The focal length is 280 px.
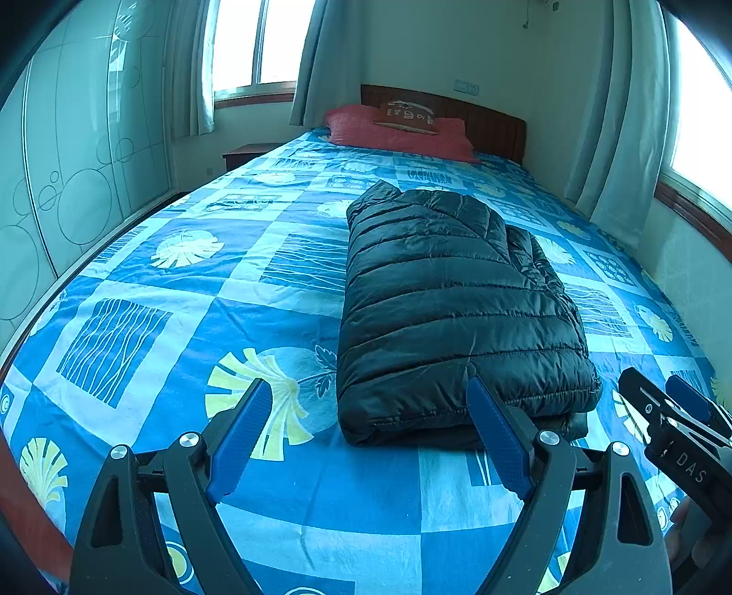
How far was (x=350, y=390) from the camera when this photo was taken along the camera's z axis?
0.195 meters

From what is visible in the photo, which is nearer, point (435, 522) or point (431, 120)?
point (435, 522)

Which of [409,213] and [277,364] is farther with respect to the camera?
[409,213]

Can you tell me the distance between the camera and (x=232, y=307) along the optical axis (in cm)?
30.1

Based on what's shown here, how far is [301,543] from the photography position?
133mm

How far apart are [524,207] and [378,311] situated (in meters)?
0.842

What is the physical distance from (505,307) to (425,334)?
75 mm

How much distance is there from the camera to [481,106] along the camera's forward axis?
1.376 meters

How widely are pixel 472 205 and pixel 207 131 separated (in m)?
2.128

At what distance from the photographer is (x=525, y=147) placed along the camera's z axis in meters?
1.447

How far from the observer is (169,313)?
10.84 inches

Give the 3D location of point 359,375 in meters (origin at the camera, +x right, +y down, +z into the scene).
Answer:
(-0.008, 0.048, 0.199)

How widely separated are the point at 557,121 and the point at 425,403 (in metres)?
1.667

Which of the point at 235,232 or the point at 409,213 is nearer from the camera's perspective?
the point at 409,213

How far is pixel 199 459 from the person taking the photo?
2.36 inches

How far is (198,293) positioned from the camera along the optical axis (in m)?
0.308

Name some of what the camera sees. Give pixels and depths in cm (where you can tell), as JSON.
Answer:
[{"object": "blue patterned bed cover", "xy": [183, 298], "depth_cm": 29.7}, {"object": "wardrobe", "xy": [69, 160]}]

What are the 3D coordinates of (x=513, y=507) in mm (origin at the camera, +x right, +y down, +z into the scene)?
(115, 160, 160)
